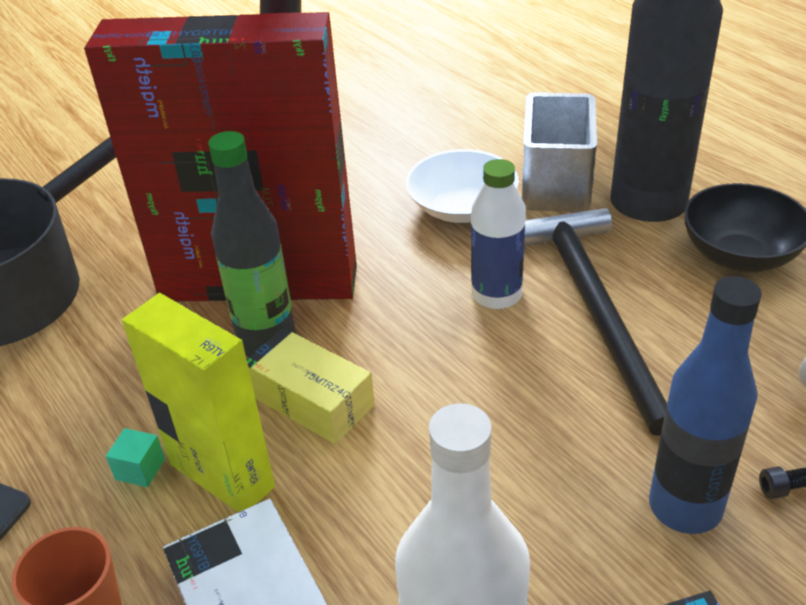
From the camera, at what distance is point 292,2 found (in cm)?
91.7

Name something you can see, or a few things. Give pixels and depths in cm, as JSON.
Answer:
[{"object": "cube", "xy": [135, 457], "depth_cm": 80.2}, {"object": "bowl", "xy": [449, 183], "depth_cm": 112.5}]

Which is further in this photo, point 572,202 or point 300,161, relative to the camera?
point 572,202

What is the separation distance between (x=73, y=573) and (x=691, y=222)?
0.699 metres

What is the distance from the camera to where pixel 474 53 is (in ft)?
4.535

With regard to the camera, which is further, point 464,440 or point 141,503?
point 141,503

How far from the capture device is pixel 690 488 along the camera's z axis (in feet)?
2.360

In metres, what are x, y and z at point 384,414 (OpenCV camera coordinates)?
(-0.017, 0.103, 0.867)

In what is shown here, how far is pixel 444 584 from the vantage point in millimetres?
500

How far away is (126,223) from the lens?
43.68 inches

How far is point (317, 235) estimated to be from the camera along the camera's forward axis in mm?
934

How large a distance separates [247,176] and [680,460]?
0.424m

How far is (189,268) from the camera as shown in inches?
38.12

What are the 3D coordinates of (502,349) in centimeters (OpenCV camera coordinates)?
(9.7, 4.5, 92.2)

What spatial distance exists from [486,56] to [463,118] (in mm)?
173

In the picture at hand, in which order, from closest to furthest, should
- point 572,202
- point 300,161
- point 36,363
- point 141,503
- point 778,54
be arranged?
point 141,503
point 300,161
point 36,363
point 572,202
point 778,54

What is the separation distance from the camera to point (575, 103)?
111.4 cm

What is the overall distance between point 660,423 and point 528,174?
354 mm
